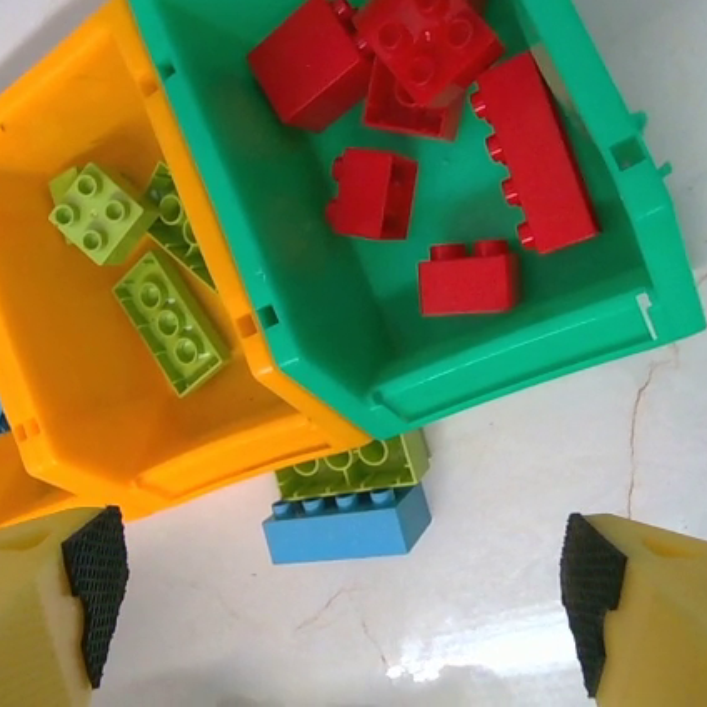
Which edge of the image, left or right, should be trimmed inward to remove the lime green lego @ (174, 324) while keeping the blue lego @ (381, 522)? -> Left.
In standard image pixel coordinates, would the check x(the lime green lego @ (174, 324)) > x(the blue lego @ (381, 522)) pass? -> No.
